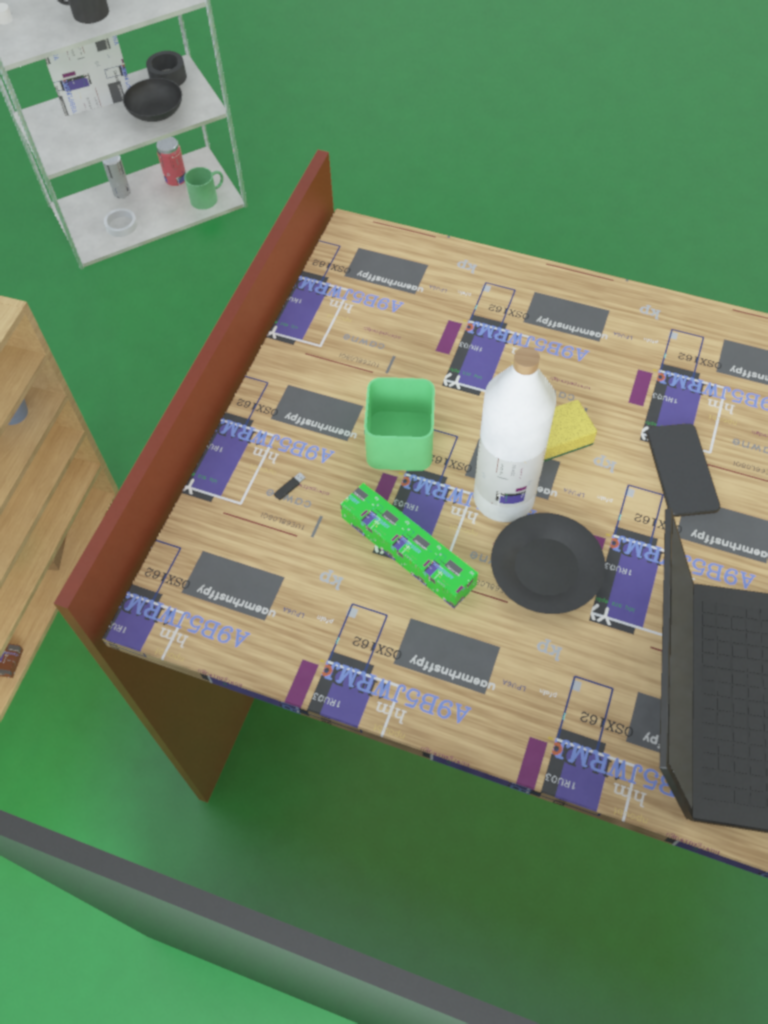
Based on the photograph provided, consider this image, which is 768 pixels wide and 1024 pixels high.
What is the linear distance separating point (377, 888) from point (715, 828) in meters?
0.974

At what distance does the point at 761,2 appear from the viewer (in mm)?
3411

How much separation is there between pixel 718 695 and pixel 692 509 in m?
0.276

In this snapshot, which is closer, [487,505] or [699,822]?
[699,822]

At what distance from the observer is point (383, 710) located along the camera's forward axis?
1.245m

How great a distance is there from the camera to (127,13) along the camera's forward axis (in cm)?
237.2

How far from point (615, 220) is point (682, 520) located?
5.806 feet

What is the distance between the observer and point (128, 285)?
2800 mm

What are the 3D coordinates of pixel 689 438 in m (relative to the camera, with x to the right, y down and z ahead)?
(0.450, -0.108, 1.436)

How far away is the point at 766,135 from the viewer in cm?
306.4

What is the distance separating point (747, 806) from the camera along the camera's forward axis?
3.818 feet

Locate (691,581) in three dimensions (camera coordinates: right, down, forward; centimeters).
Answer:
(40.6, 9.2, 128.8)

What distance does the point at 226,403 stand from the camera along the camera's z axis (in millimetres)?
1510

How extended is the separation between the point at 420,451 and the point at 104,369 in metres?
1.531

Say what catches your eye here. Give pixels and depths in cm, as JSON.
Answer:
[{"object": "phone", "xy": [683, 470], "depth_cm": 140.8}, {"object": "plate", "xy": [548, 563], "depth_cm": 134.2}]

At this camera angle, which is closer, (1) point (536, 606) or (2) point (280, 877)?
(1) point (536, 606)

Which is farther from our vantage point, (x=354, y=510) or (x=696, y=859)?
(x=696, y=859)

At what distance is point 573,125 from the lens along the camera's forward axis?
3.107 metres
